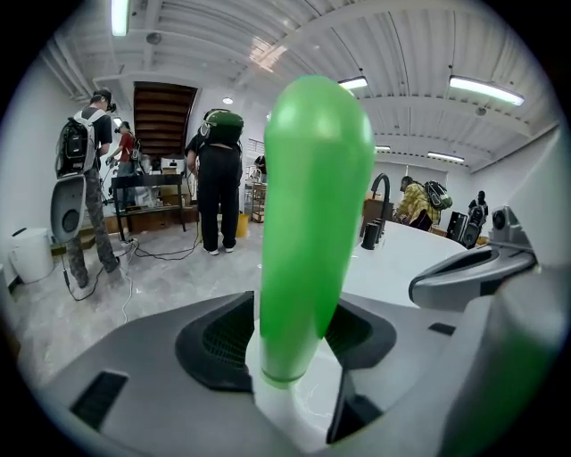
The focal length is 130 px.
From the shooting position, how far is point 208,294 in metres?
0.803

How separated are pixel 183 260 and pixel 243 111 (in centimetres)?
293.5

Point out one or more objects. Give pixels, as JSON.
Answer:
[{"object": "bottle", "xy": [312, 223]}]

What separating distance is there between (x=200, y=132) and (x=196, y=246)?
1203 millimetres

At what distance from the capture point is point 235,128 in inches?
35.62

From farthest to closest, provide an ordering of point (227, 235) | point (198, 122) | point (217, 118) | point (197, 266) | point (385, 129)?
point (385, 129) > point (198, 122) > point (227, 235) > point (197, 266) > point (217, 118)

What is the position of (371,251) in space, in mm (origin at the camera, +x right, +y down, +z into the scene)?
(291, 86, 408)

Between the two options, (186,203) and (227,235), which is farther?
(186,203)

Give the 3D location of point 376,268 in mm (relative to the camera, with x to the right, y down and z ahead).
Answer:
(257, 120, 331)

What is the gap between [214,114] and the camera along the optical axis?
773 mm

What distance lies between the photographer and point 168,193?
73.02 inches

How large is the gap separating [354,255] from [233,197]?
115.4 cm

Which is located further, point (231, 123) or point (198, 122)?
point (198, 122)

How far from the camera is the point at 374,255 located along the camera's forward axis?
1.279ft

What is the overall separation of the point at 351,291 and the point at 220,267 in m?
1.180

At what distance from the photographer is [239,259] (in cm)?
130.8

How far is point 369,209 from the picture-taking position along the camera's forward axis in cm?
221.5

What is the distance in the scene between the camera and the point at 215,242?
127.0 centimetres
